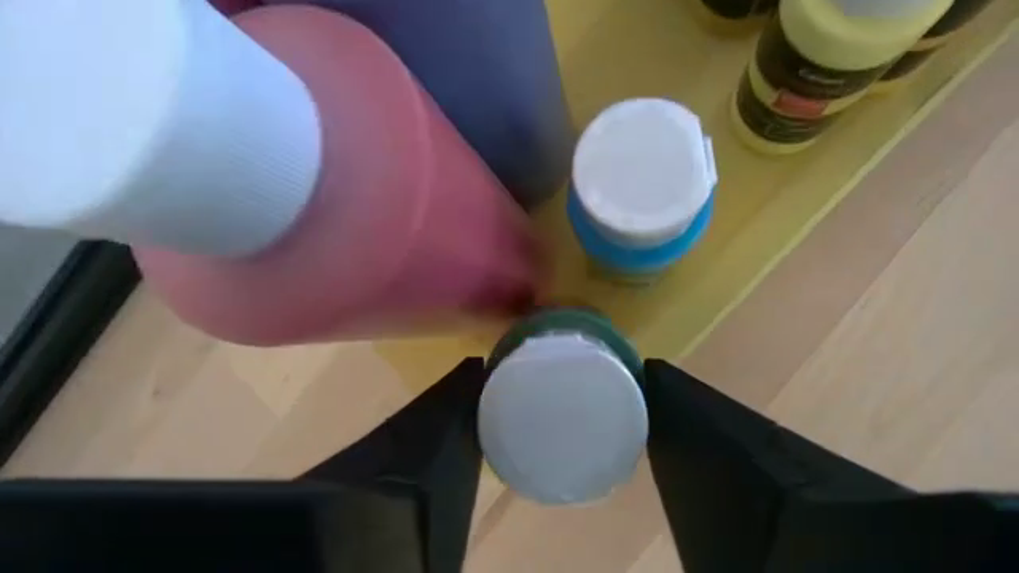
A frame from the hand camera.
If something struck the tall pink squeeze bottle at pixel (257, 110) on its right as seen in the photo, would the tall pink squeeze bottle at pixel (257, 110) move toward the edge or the middle of the frame?
a. the edge
b. the middle
a.
If the white cap at pixel (645, 175) gets picked up only if it is not closer to the camera than the tall pink squeeze bottle at pixel (257, 110), does the white cap at pixel (645, 175) get picked up?
a. yes
b. no
a.
Suppose the white cap at pixel (645, 175) is to be moved into the tall pink squeeze bottle at pixel (257, 110)'s column of the photo. Is the needed shift toward the right?
a. yes
b. no
b.
